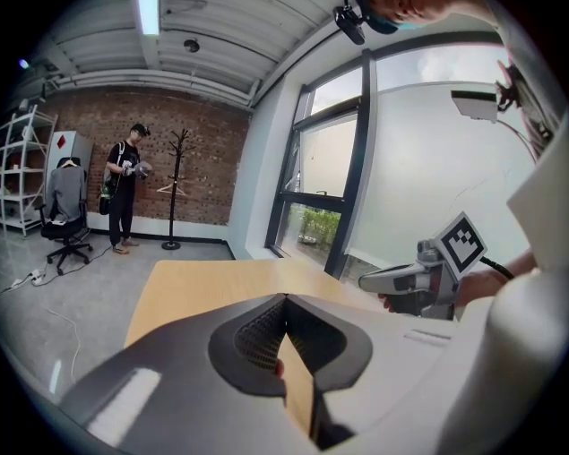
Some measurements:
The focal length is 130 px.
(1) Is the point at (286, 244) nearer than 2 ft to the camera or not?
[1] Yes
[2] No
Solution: [2] No
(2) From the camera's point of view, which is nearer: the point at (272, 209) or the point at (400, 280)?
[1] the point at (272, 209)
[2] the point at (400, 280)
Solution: [2] the point at (400, 280)
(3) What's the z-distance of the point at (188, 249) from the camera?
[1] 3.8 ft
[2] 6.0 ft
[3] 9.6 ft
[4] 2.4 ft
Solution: [2] 6.0 ft
